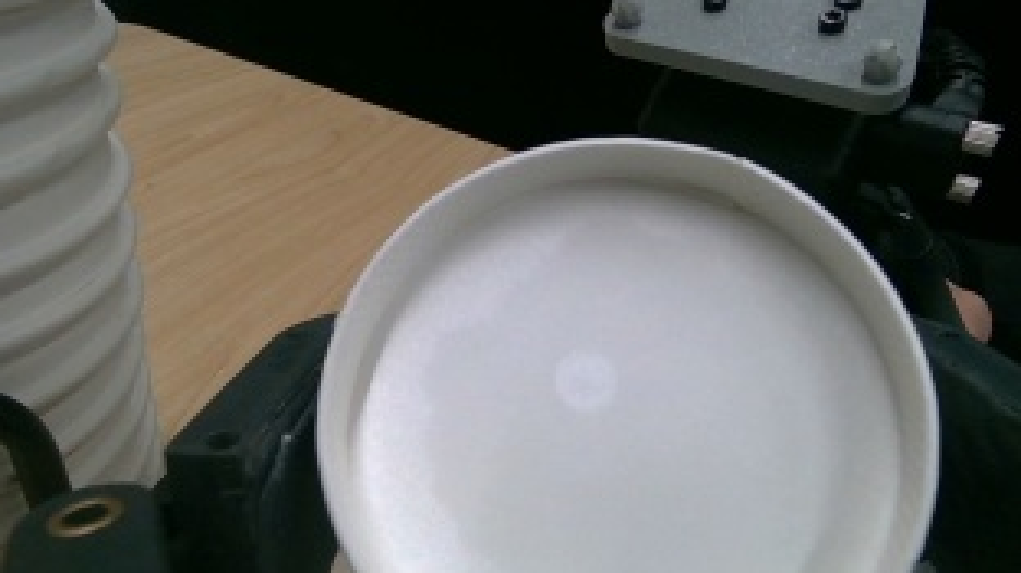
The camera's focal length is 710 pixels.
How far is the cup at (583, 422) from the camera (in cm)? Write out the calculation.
Real size ~ 6.0 cm
Opposite edges: (319, 422), (937, 422)
Apparent size = 937 - 319 = 618 px
Distance from the camera = focal length * real size / apparent size = 710 * 6.0 / 618 = 6.9 cm
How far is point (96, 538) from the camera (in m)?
0.060
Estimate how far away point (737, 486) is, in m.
0.071
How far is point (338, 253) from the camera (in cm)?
36.6
